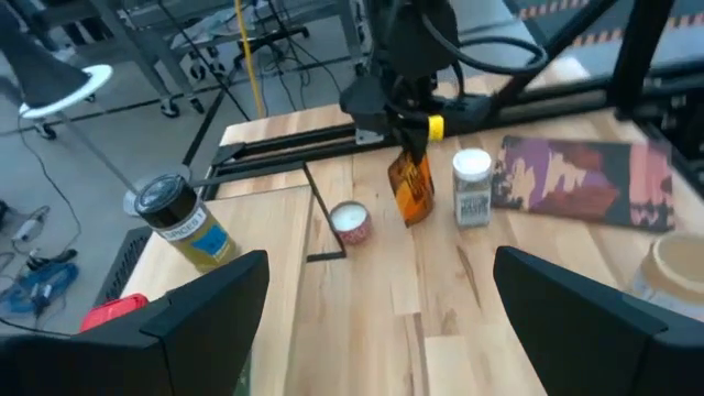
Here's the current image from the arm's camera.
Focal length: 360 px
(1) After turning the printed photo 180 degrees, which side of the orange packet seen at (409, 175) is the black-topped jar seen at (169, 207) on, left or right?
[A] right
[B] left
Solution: A
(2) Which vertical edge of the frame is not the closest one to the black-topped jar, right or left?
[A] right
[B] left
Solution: A
